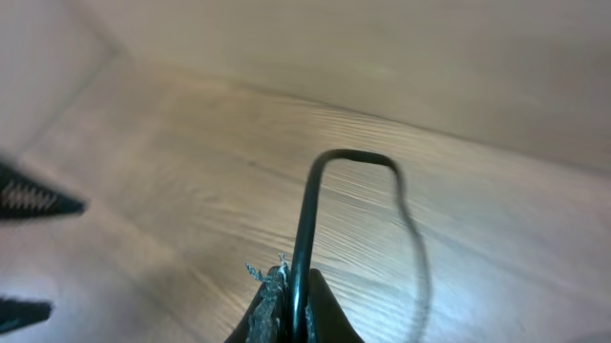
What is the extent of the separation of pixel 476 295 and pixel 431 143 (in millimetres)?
234

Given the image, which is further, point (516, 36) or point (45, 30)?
point (45, 30)

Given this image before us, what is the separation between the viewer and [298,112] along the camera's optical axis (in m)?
0.62

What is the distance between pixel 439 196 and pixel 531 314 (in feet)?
0.58

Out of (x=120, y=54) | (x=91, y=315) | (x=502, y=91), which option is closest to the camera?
(x=502, y=91)

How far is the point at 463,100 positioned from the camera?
1.404 ft

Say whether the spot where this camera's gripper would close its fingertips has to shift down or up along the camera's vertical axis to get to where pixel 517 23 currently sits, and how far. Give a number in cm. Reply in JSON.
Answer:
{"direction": "up", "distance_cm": 18.2}

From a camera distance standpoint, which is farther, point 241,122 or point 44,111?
point 44,111

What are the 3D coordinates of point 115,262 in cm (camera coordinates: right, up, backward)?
(-34.9, -17.4, -57.4)

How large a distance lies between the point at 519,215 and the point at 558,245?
0.05 metres

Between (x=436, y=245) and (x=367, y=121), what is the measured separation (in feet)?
0.80

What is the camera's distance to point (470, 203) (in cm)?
44.1

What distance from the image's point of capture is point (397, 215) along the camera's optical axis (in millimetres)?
463

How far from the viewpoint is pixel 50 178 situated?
75.8 cm

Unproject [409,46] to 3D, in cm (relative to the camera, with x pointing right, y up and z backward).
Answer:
(13.7, 16.0, -39.8)

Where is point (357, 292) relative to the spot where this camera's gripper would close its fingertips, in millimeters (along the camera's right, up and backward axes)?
(76, -136, -333)

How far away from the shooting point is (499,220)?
1.372ft

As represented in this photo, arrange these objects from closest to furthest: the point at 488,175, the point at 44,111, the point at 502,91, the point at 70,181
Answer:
the point at 502,91 < the point at 488,175 < the point at 70,181 < the point at 44,111

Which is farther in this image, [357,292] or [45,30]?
[45,30]

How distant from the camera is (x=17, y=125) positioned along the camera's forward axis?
82.8 cm

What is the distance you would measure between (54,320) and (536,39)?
0.83 metres

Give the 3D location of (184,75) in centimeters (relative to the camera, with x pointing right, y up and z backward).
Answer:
(-30.5, 24.4, -79.9)

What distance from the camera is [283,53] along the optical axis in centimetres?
54.7

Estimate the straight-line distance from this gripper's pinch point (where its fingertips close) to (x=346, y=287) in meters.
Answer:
0.37

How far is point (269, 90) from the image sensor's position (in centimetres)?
67.5

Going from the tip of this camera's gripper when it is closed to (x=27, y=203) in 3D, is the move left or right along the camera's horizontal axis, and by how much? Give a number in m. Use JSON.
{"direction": "left", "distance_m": 0.232}

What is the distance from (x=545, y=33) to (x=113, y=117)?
89.0 cm
